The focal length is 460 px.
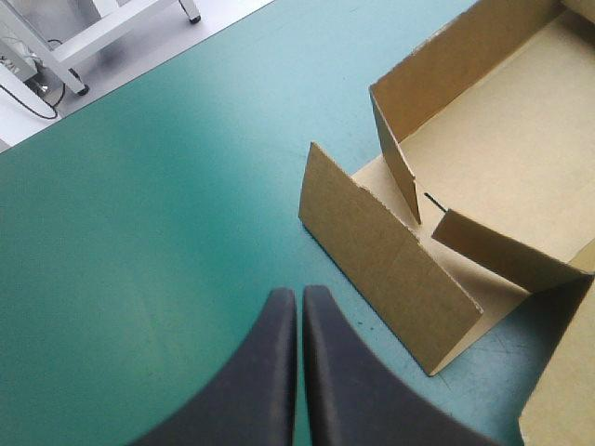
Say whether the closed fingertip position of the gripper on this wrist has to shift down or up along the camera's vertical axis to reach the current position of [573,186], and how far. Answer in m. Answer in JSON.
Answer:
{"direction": "up", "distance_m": 0.043}

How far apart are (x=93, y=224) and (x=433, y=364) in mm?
383

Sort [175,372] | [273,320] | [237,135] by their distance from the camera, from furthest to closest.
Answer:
[237,135]
[175,372]
[273,320]

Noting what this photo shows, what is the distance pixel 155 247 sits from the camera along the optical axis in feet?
1.575

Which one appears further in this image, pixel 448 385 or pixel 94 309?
pixel 94 309

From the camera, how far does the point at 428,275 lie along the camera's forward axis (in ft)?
1.022

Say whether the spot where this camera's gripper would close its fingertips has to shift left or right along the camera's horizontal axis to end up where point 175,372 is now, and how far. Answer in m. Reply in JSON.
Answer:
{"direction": "left", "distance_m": 0.106}

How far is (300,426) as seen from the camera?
36.3 centimetres

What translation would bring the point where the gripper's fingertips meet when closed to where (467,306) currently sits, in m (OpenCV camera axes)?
(0.108, 0.036, 0.172)

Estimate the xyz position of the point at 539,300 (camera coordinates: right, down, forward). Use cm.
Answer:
(19.0, 7.8, 35.9)

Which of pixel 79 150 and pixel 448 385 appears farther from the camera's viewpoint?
pixel 79 150

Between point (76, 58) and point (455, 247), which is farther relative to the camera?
point (76, 58)

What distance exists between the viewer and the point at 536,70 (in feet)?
1.488

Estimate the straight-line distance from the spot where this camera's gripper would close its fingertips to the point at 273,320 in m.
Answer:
0.025

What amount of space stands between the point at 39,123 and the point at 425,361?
1709 millimetres

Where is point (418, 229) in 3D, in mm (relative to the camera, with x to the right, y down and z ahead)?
(111, 26, 409)

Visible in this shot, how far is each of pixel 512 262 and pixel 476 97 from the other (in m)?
0.196

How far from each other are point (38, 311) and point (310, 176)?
1.058ft

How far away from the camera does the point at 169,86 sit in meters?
0.595

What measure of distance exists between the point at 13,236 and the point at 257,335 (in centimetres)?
55.3

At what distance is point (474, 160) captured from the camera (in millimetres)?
426

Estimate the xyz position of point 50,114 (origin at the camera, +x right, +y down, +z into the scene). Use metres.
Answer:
(-0.948, -0.334, 1.812)

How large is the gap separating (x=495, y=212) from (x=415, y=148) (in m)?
0.097

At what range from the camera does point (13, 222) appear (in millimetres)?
553

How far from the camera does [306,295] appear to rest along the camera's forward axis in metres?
0.111

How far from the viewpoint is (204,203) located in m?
0.491

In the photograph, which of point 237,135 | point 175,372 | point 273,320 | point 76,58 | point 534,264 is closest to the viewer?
point 273,320
